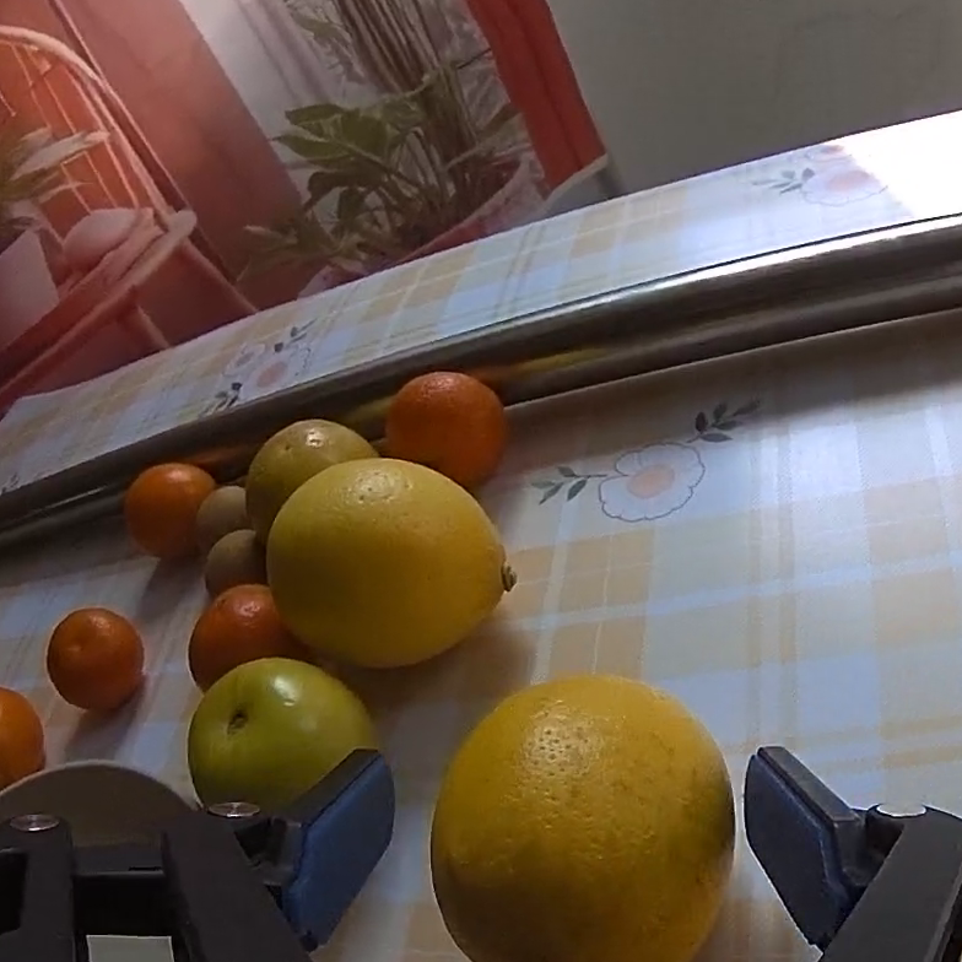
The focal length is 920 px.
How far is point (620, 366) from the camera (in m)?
0.278
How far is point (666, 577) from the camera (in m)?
0.233
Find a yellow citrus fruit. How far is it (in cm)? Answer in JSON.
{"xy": [582, 832], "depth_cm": 12.1}
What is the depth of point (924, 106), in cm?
117.7
